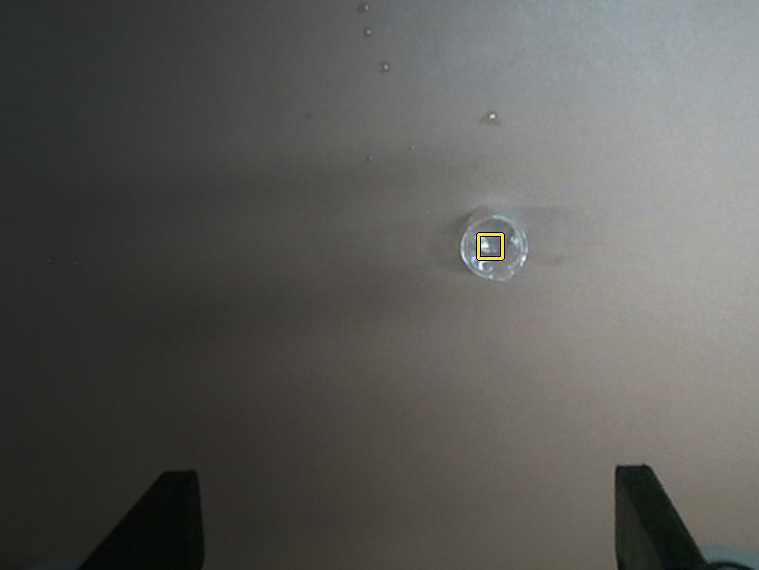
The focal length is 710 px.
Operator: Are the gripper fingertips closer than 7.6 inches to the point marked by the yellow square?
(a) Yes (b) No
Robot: b
